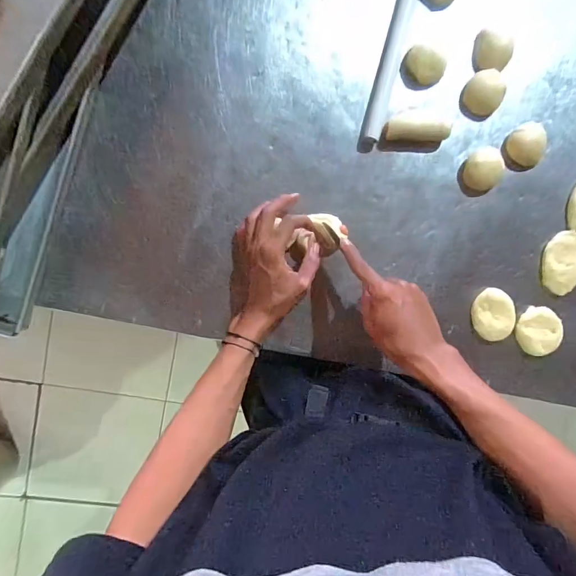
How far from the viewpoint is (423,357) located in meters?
0.401

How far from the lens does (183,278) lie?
1.726 ft

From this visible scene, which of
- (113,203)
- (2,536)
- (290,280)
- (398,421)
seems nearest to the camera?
(398,421)

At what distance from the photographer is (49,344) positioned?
139.8 centimetres

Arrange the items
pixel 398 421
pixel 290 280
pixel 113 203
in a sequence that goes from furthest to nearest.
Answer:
pixel 113 203 → pixel 290 280 → pixel 398 421

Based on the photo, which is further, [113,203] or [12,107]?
[113,203]

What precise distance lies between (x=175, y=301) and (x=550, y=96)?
60.3 cm

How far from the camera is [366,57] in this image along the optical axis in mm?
521

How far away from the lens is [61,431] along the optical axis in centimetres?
143.8

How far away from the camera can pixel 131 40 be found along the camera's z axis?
1.663 ft

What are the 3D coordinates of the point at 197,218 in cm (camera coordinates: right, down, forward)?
(-11.4, -8.9, 52.1)

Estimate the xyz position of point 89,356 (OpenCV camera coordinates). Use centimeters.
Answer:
(-67.4, 24.2, 139.4)

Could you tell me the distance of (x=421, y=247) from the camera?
0.537 meters

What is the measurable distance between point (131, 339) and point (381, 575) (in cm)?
131.0

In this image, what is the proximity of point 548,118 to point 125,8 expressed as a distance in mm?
570

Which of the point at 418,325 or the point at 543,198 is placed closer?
the point at 418,325

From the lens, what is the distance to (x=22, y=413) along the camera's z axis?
55.30 inches

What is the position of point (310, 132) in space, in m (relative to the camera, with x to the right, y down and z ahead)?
(0.034, -0.208, 0.527)

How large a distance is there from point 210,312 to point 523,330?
46.2 centimetres

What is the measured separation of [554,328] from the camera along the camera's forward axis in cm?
53.2

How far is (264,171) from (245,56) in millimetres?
140

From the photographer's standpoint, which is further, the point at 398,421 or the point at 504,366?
the point at 504,366

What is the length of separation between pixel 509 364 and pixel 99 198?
620mm
